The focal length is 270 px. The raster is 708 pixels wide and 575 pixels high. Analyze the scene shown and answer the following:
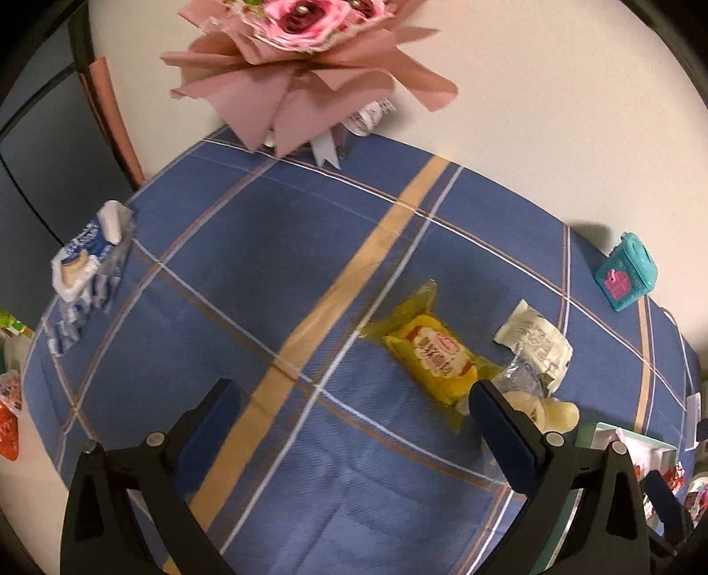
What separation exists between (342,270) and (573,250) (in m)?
0.340

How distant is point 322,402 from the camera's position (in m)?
0.204

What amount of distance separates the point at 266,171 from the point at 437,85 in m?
0.249

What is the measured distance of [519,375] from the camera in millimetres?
173

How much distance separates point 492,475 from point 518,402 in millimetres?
76

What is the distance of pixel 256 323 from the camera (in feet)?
0.759

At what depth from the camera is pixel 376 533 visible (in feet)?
0.507

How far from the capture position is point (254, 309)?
23.8 cm

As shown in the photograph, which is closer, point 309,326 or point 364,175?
point 309,326

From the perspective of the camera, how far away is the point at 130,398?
188mm

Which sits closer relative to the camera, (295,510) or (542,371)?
(295,510)

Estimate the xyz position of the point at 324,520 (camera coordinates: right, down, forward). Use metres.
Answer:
(-0.021, 0.167, 0.158)

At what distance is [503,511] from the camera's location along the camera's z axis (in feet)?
0.518

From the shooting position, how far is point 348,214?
29.6 centimetres

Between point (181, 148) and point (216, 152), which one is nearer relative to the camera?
point (216, 152)

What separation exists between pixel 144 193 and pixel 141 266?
0.173 metres

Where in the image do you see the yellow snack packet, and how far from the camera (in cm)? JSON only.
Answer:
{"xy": [432, 359], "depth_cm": 17.9}

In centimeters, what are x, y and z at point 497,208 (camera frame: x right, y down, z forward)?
(19.8, -12.9, 31.6)
